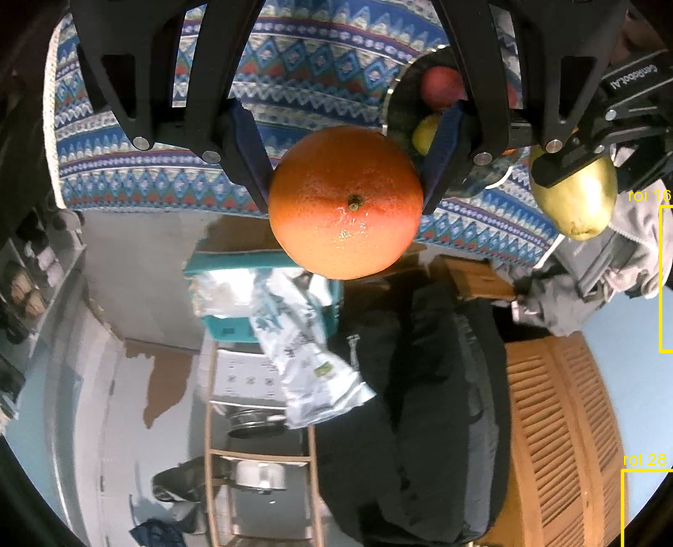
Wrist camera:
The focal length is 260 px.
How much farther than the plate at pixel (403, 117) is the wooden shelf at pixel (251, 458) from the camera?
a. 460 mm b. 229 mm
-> b
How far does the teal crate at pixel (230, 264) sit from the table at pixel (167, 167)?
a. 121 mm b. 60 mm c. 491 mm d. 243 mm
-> d
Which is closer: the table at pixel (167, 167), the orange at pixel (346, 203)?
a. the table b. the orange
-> b
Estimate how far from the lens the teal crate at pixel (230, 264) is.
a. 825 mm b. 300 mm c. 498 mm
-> c
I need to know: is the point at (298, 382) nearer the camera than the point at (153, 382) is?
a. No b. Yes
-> b
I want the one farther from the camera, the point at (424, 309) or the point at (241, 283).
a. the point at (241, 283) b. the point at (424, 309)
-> b
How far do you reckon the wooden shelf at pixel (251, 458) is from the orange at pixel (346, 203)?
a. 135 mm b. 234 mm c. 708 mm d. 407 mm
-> c
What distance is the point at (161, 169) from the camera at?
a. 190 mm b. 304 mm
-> b
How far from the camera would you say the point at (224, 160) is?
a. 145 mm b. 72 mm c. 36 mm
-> b
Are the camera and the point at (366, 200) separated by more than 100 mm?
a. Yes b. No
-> b
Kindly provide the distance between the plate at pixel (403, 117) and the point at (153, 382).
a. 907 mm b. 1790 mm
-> b
